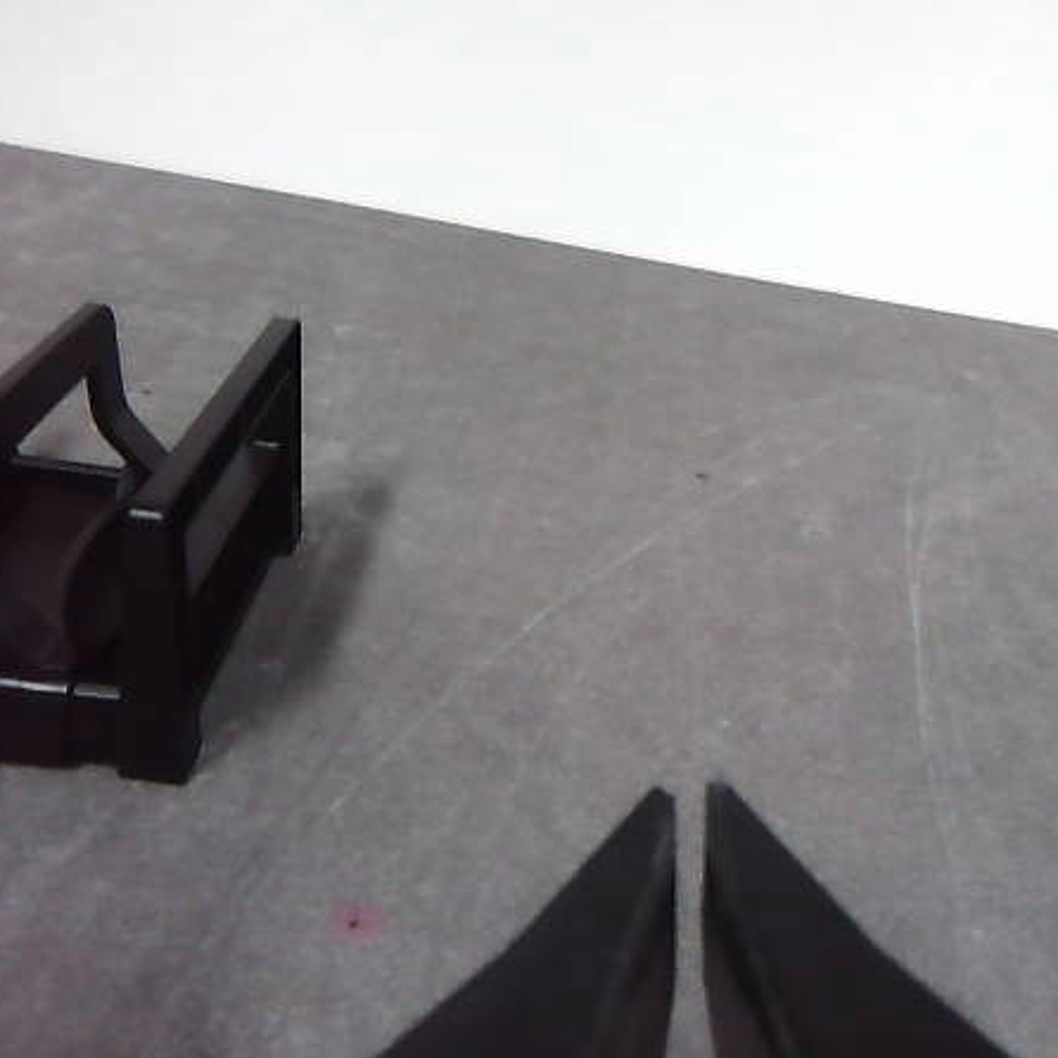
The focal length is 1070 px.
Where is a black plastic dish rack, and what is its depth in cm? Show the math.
Pixel: (79, 591)
Endpoints: (104, 307), (104, 762)
Apparent size = 762 - 307 = 455 px
True size ≈ 12.5 cm
Distance from the camera = focal length * true size / apparent size = 1070 * 12.5 / 455 = 29.4 cm
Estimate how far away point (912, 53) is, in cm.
62.6
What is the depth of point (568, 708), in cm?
31.8
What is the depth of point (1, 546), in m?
0.296
